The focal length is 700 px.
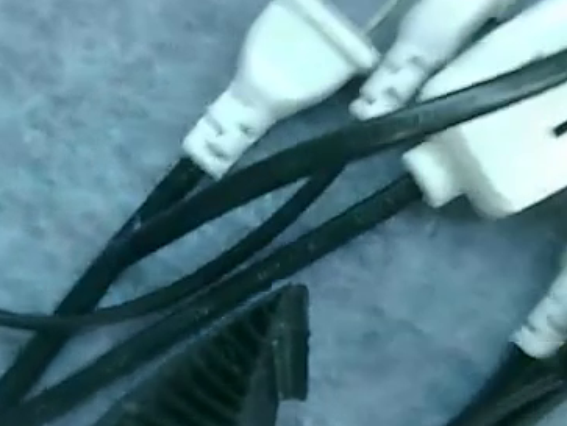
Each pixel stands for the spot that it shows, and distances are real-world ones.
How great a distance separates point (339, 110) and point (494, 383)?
61 millimetres

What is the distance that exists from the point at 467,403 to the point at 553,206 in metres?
0.041

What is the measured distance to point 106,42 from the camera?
147 millimetres

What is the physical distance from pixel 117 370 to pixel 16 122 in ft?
0.177

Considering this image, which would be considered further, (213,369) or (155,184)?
(155,184)

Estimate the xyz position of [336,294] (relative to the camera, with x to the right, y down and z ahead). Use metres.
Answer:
(0.010, 0.016, 0.138)

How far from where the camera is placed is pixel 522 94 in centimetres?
11.1

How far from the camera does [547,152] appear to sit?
0.117m

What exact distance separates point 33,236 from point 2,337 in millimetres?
20

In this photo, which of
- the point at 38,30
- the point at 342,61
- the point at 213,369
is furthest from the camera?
the point at 38,30

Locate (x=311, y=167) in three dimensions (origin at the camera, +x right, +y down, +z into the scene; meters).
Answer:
(0.004, -0.007, 0.112)

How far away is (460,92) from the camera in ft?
0.363

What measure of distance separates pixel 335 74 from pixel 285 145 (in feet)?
0.065

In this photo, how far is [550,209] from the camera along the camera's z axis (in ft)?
0.440

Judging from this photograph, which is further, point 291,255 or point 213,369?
point 291,255

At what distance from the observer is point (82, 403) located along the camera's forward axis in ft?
0.462

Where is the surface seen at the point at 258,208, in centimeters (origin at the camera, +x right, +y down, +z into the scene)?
(-0.5, -0.1, 14.1)

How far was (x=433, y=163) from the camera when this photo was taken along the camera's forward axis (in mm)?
127

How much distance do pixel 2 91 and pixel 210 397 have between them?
85mm

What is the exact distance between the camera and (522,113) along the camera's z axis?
0.385ft

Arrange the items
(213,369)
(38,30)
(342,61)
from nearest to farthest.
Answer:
(213,369)
(342,61)
(38,30)

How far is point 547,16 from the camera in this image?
4.65 inches
